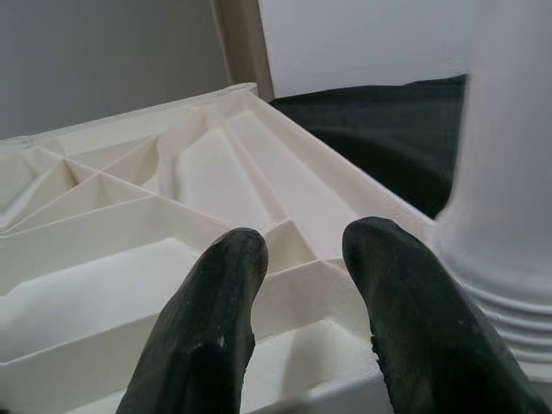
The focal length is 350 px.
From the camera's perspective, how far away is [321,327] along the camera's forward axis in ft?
0.44

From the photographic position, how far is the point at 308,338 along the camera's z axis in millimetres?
131

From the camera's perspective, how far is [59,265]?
0.18 meters

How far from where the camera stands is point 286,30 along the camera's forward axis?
474 millimetres

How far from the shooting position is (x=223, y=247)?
3.20 inches

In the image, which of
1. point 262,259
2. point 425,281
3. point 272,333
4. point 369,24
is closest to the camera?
point 425,281

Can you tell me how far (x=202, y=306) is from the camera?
0.212ft

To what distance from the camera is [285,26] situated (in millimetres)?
471

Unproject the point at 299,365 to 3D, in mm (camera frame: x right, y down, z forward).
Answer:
(8, 57, 122)

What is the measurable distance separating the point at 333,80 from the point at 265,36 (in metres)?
0.11

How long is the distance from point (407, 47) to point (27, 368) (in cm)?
48.2

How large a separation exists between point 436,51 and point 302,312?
42.5 centimetres

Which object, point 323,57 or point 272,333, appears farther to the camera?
point 323,57

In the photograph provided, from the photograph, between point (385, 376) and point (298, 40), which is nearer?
point (385, 376)

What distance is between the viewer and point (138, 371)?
0.06 m

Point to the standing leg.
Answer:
[510,172]

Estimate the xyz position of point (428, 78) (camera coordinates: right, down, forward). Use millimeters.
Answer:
(197, -161, 451)

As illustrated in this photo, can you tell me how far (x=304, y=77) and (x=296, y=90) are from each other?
0.02 m
